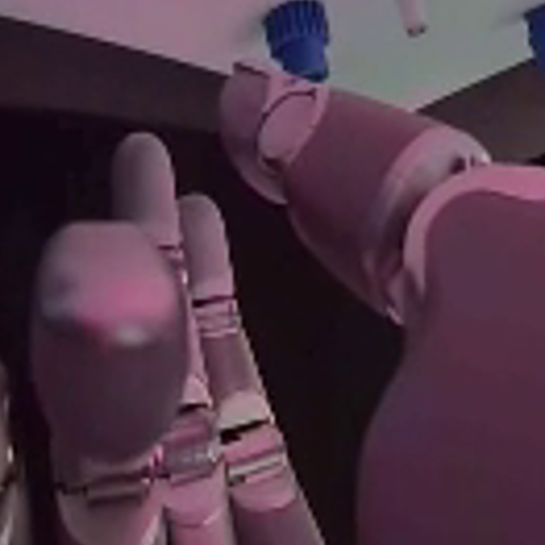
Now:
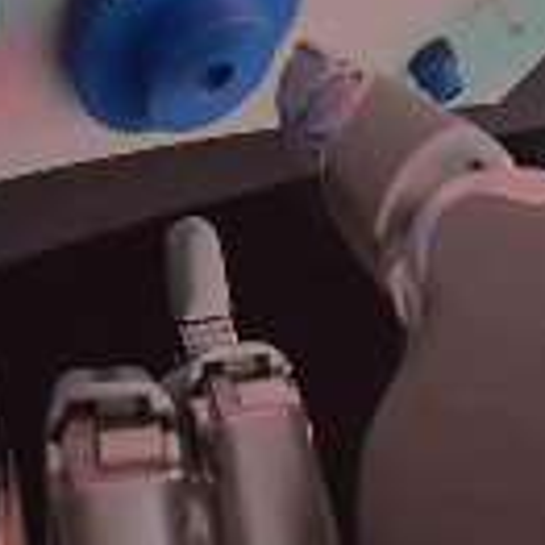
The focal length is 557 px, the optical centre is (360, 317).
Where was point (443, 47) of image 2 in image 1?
[313, 15]
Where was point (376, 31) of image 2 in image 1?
out of view
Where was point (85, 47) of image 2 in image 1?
out of view
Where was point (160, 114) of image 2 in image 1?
out of view
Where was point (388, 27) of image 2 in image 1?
out of view
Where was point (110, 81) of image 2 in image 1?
out of view
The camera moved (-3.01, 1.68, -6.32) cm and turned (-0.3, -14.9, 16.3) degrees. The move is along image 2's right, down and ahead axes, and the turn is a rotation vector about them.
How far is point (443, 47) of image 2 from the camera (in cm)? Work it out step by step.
In image 1: (313, 15)
Lens distortion: too large to triangulate
Depth ≈ 23.7 cm
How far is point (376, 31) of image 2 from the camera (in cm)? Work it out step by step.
In image 1: out of view, so can't triangulate
Depth ≈ 20.2 cm
